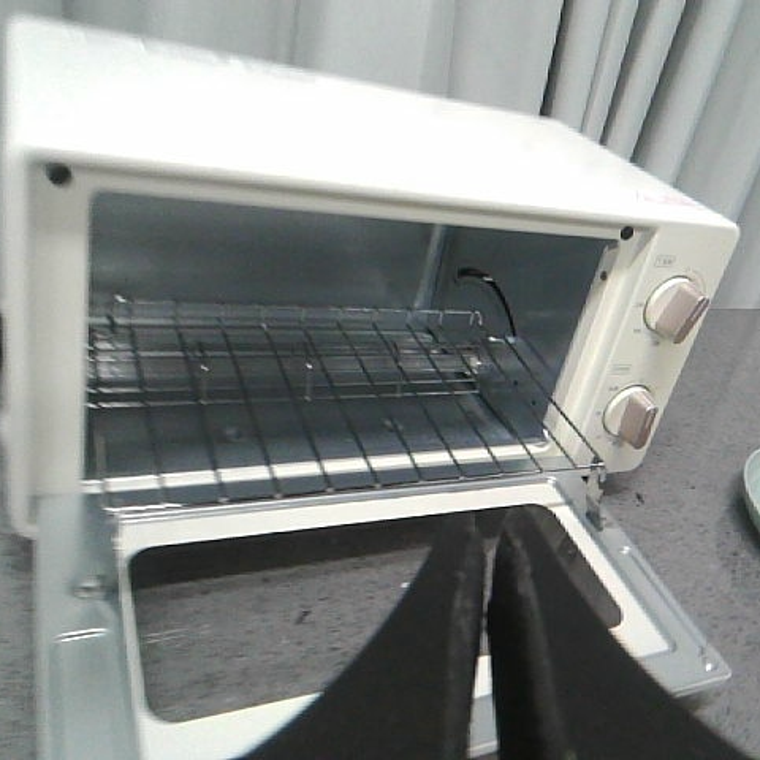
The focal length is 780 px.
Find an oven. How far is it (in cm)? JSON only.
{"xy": [322, 315], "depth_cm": 57.2}
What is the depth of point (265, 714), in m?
0.29
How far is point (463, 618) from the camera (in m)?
0.08
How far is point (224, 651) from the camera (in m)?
0.35
